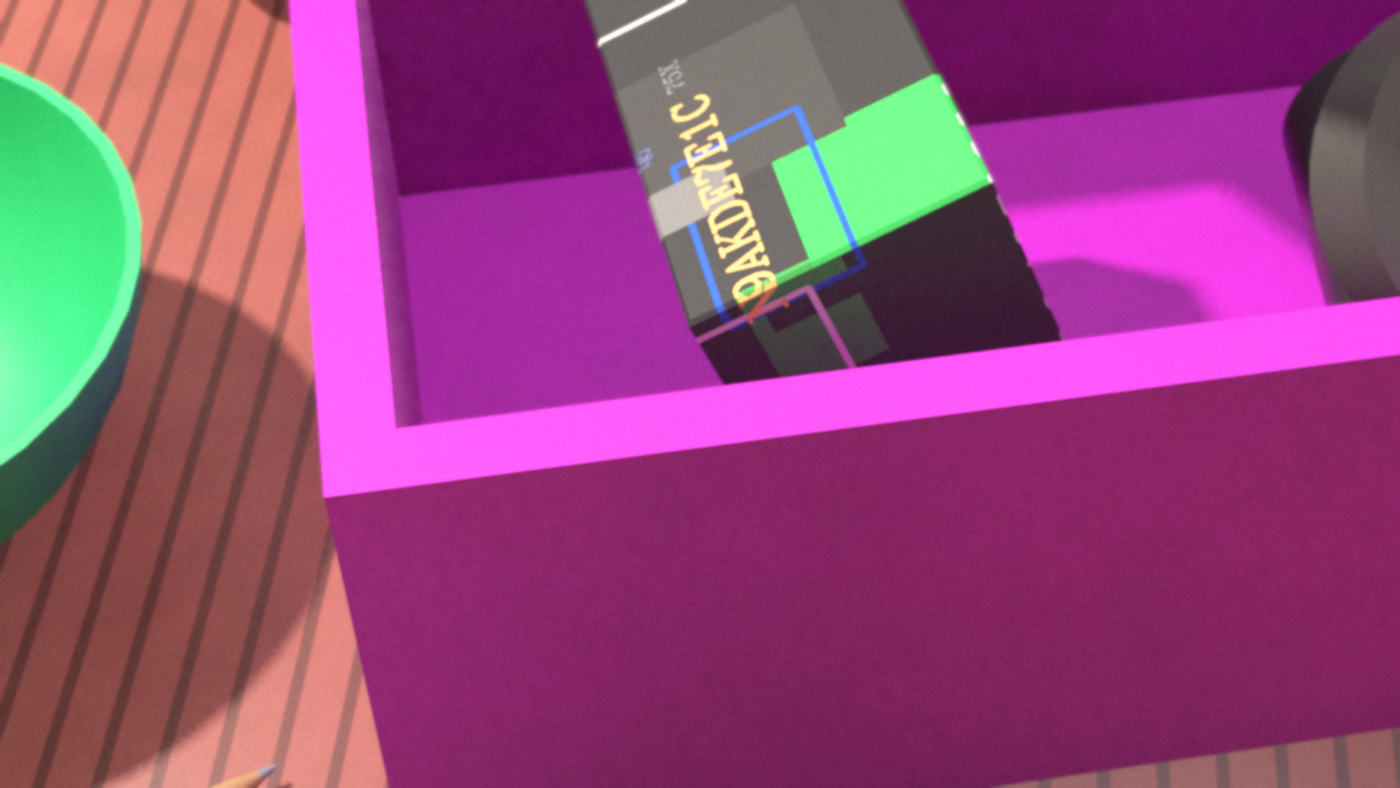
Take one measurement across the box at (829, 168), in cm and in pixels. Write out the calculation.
True size: about 6.0 cm
Endpoints: (656, 224), (964, 126)
Size in the image = sqrt((964 - 656)^2 + (224 - 126)^2) = 323 px
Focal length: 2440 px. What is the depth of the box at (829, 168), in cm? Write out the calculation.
Depth = focal length * true size / size in the image = 2440 * 6.0 / 323 = 45.3 cm
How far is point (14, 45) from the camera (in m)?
0.649
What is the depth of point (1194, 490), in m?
0.428
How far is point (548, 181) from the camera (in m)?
0.606
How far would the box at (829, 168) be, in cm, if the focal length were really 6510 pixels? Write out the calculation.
Depth = focal length * true size / size in the image = 6510 * 6.0 / 323 = 120.9 cm
